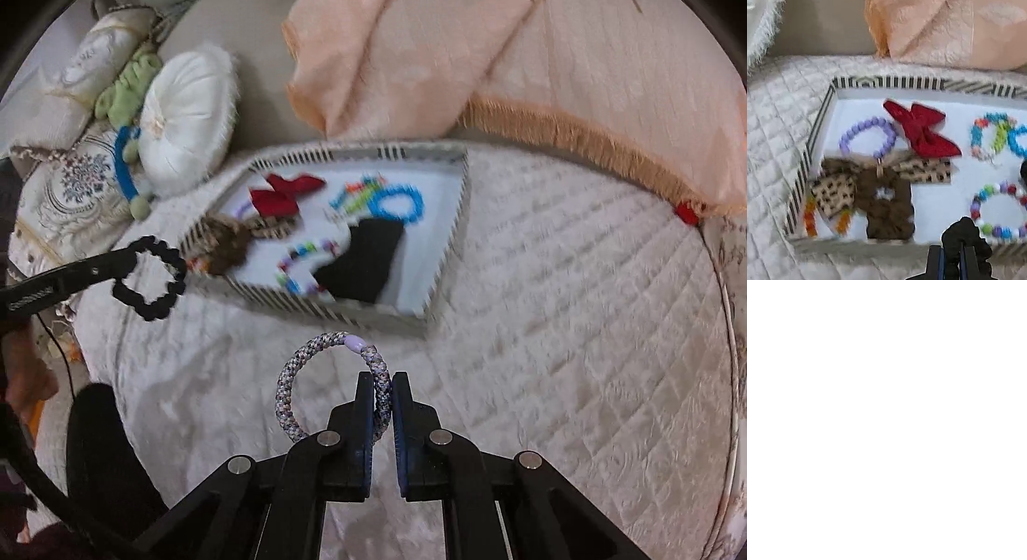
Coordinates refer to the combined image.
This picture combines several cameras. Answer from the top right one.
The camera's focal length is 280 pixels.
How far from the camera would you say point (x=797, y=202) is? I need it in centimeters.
Around 24.7 centimeters
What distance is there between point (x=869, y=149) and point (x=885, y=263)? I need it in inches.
Around 5.2 inches
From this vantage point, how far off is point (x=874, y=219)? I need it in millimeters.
Around 236 millimeters
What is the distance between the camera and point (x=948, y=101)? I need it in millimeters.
Around 374 millimeters
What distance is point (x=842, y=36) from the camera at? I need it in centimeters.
Around 51.1 centimeters
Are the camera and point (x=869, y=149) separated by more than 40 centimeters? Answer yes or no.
No
